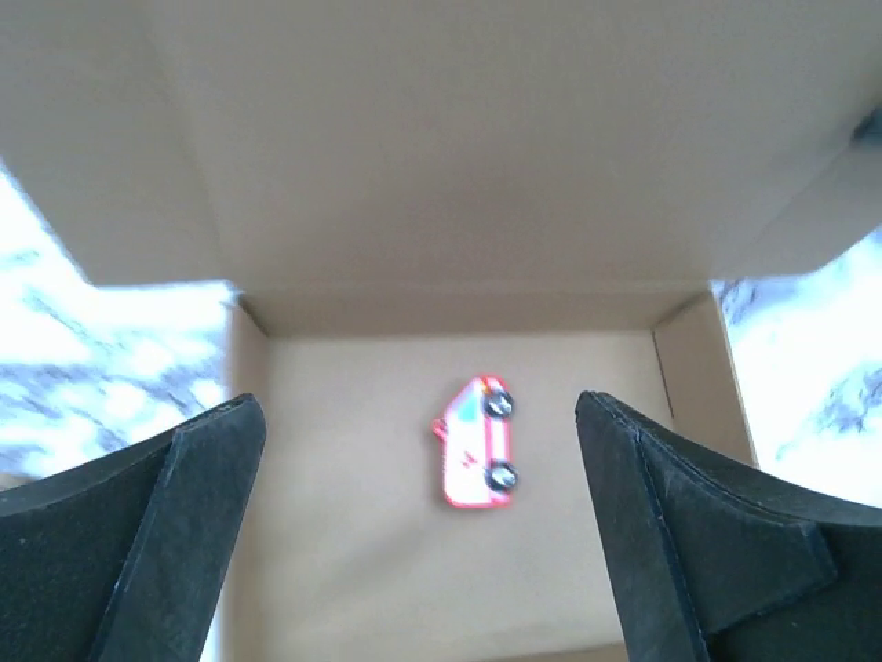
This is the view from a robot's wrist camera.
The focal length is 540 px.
The gap from the gripper tips to the brown cardboard box at 438,193 is around 9.6 centimeters.
